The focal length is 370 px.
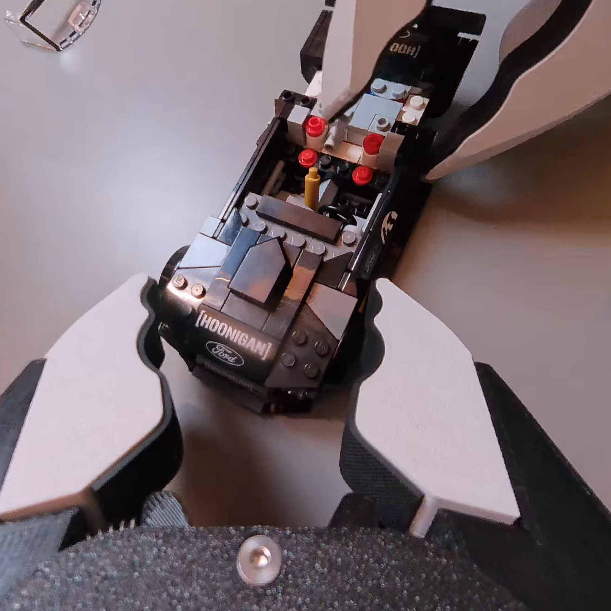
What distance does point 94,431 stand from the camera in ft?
0.217

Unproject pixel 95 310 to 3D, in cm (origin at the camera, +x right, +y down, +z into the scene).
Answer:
(-5.9, 0.1, 9.7)

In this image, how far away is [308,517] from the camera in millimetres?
133

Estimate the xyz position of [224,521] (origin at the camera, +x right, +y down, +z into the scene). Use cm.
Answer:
(-3.1, 8.0, 13.4)

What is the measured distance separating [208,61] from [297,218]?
0.125 metres

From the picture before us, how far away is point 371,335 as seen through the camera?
10.5 centimetres

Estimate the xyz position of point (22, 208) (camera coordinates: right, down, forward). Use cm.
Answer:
(-14.7, -5.0, 17.7)

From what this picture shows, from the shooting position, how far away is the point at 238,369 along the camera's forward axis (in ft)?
0.395

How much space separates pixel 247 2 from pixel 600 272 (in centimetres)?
21.6

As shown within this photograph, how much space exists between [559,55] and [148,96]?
7.04 inches

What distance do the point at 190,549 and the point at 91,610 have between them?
0.041 feet

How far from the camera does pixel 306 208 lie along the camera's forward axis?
0.148 meters

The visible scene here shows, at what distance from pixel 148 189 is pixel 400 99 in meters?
0.119

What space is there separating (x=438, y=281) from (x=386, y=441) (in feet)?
0.316

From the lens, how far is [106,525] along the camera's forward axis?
0.199ft

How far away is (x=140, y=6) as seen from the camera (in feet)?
0.683

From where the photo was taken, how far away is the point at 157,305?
11.6cm

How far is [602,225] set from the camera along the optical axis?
15.5cm
